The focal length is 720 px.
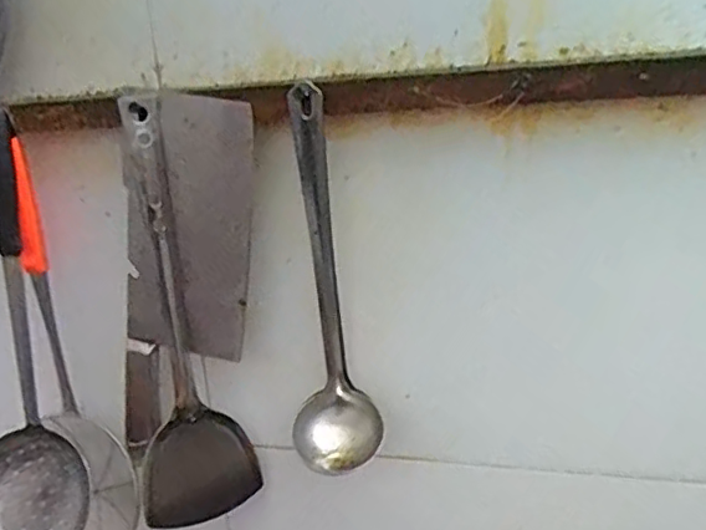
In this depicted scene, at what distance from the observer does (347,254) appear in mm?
530

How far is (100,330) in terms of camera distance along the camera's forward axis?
637 mm

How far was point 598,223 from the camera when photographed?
49.9 cm

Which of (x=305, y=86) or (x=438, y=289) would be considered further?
(x=438, y=289)

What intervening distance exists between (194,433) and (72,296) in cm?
15.9

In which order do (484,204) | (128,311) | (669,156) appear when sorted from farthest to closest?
(128,311), (484,204), (669,156)

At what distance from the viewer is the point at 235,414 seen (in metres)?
0.61

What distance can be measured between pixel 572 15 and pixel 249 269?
0.28m

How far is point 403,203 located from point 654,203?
0.552 feet

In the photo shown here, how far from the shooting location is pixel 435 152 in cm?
49.5

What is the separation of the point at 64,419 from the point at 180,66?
334 mm

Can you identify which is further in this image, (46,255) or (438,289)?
(46,255)

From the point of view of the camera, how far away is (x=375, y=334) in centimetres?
55.0

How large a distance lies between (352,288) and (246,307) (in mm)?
84

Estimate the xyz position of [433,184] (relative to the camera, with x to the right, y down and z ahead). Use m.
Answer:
(0.056, -0.056, 0.506)

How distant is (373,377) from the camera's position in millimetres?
559

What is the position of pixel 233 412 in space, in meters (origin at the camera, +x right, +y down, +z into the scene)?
(-0.100, 0.123, 0.605)

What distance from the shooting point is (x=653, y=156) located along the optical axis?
467 mm

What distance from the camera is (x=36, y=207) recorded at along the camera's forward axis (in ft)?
1.92

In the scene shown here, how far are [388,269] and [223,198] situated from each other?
0.13 m

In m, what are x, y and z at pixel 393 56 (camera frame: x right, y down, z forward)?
(0.027, -0.139, 0.483)

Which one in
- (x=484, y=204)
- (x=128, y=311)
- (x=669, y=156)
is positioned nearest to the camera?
(x=669, y=156)

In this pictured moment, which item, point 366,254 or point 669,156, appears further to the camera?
point 366,254
